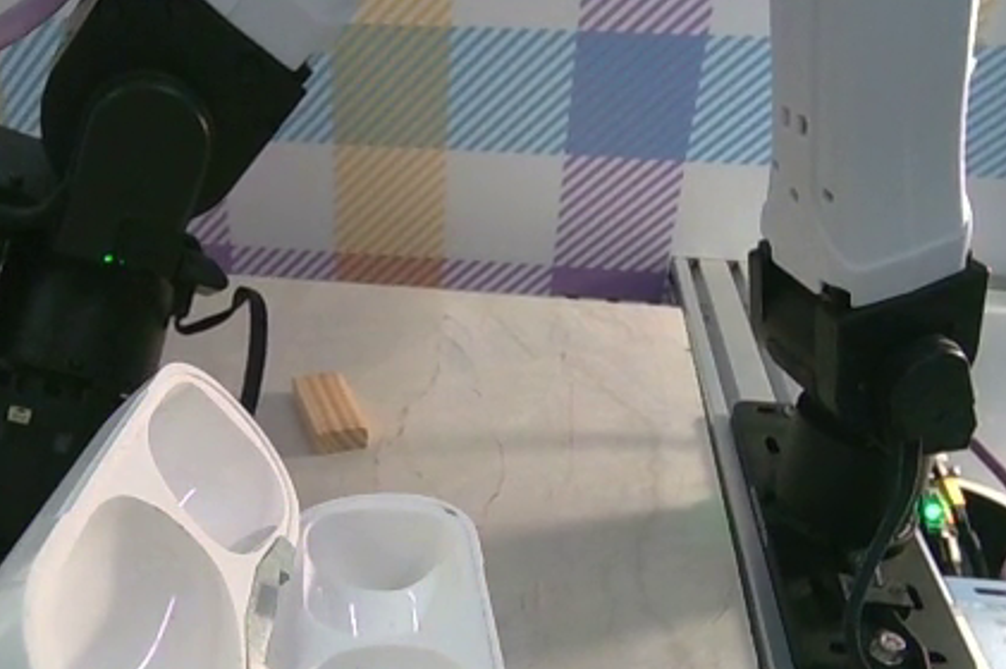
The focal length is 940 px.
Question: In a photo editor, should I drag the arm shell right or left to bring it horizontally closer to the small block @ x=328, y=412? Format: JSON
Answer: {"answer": "left"}

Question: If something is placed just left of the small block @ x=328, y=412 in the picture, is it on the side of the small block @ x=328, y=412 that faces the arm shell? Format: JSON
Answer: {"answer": "no"}

